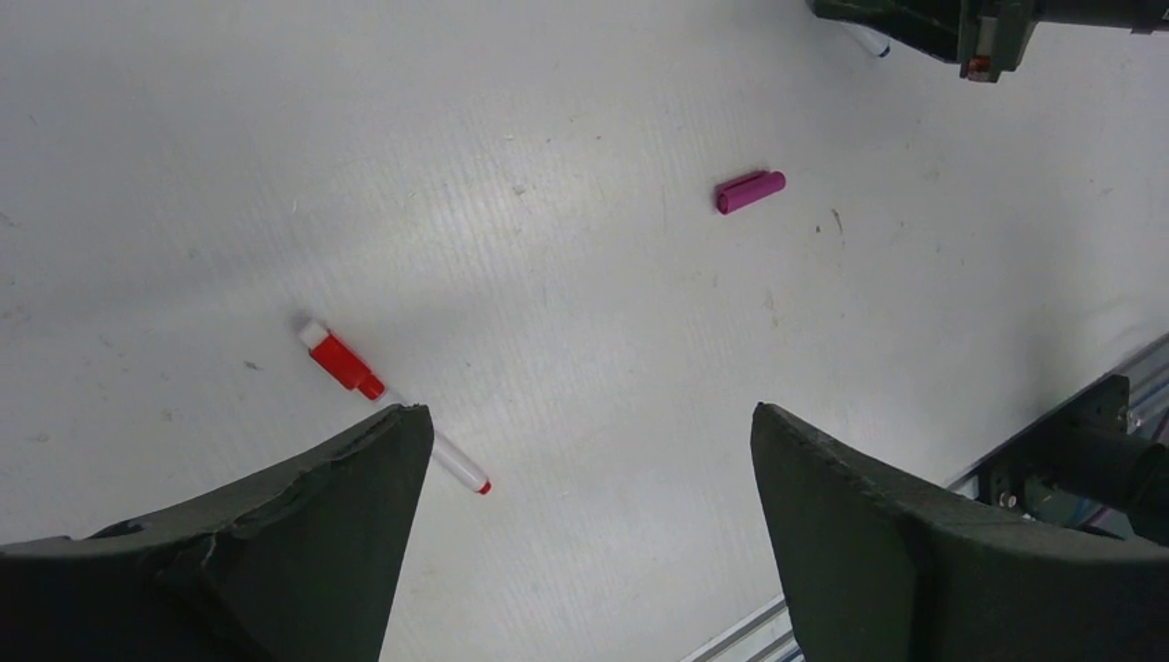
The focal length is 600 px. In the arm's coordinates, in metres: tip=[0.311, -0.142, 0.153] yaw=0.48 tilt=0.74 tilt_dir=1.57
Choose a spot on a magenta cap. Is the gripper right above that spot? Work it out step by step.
Magenta cap: pixel (757, 185)
Where the gripper would land: (471, 309)
Error right in the picture: about 0.153 m
Error up in the picture: about 0.057 m
Picture right, in the arm's axes = (cos(yaw), sin(yaw)) = (cos(0.48), sin(0.48)) = (0.887, 0.462)
Picture up, in the arm's axes = (-sin(yaw), cos(yaw)) = (-0.462, 0.887)
Move = error right * picture right + error up * picture up = 0.153 * (0.887, 0.462) + 0.057 * (-0.462, 0.887) = (0.109, 0.121) m
New position = tip + move = (0.311, -0.142) + (0.109, 0.121) = (0.420, -0.021) m
Length of the move = sqrt(0.109^2 + 0.121^2) = 0.163 m
Lined up (within 0.02 m)? 0.163 >= 0.02, so no
